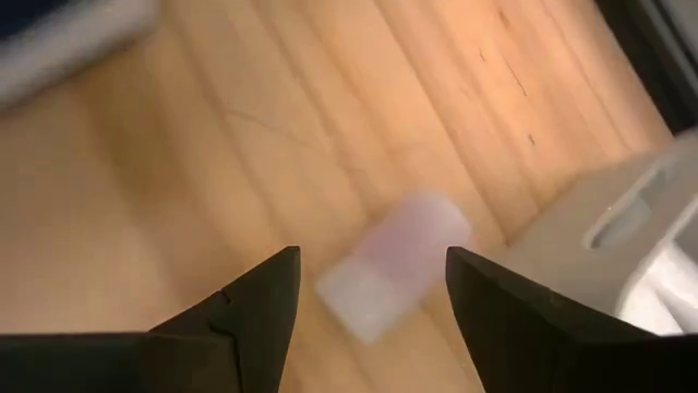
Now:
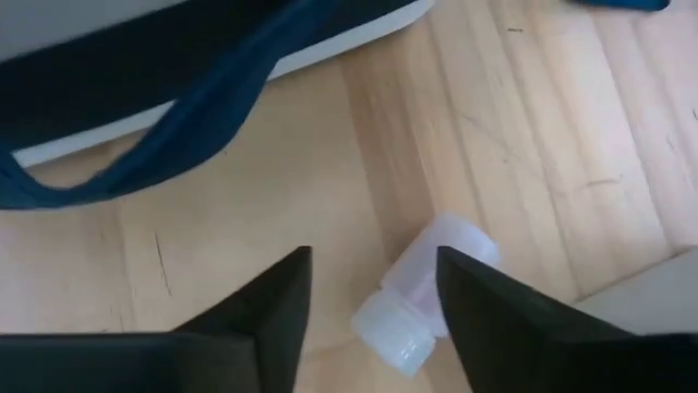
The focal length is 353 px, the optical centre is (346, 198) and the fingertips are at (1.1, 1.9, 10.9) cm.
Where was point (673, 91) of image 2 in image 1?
[456, 35]
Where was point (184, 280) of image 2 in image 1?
out of view
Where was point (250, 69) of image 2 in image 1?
out of view
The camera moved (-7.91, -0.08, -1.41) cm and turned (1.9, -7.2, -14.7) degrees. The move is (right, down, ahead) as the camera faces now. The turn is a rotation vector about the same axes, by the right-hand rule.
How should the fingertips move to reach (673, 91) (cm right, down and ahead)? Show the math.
In image 1: (456, 35)
Lens distortion: small
Corrected for the turn = (456, 35) rotated by (-1.9, 7.2, 14.7) degrees = (543, 80)
Disparity in x = 543 − 673 = -130 px
Pixels from centre = 543 − 346 = 197 px
Depth = (focal length × move right − pixels from centre × move ahead) / disparity = (353 × (-7.91) − 197 × (-1.41)) / (-130) = (-2792.23 − (-277.77)) / (-130) = -2514.46 / (-130) = 19.3 cm
Right of the camera ≈ 18.1 cm
Down from the camera ≈ -5.9 cm
From the fingertips = (right, down, depth) − fingertips = (18.1, -5.9, 19.3) − (1.1, 1.9, 10.9) = (17.0, -7.8, 8.4) cm
Would the fingertips close on that exact spot? no
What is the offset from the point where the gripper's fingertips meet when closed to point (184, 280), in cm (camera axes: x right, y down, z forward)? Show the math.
In image 1: out of view, so can't triangulate
Depth by eye ≈ 15.1 cm
Right of the camera = (x − centre x) × depth / focal length = (184 − 346) × 15.1 / 353 = -6.9 cm
Down from the camera = (y − centre y) × depth / focal length = (280 − 198) × 15.1 / 353 = 3.5 cm
From the fingertips = (right, down, depth) − fingertips = (-6.9, 3.5, 15.1) − (1.1, 1.9, 10.9) = (-8.0, 1.6, 4.2) cm
Would the fingertips close on that exact spot? no
